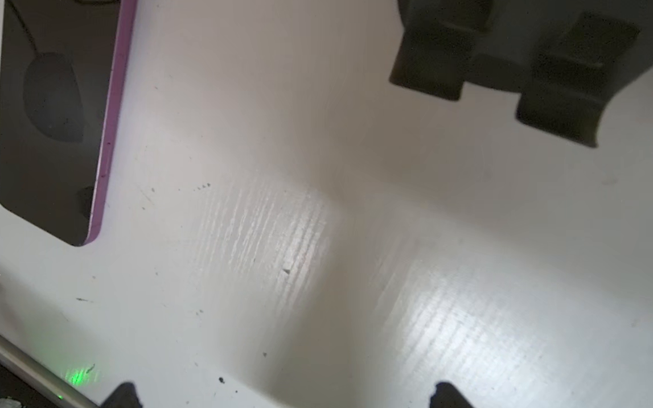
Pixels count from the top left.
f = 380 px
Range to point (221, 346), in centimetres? 19.7 centimetres.
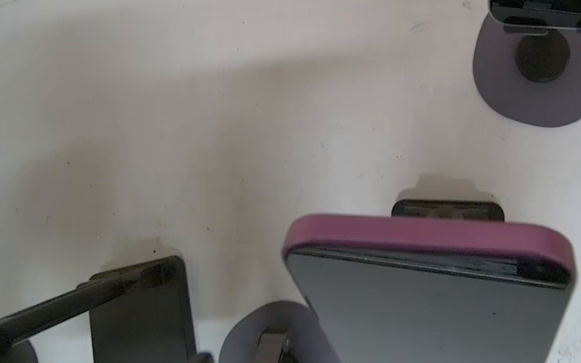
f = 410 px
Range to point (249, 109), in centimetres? 30.3 centimetres.
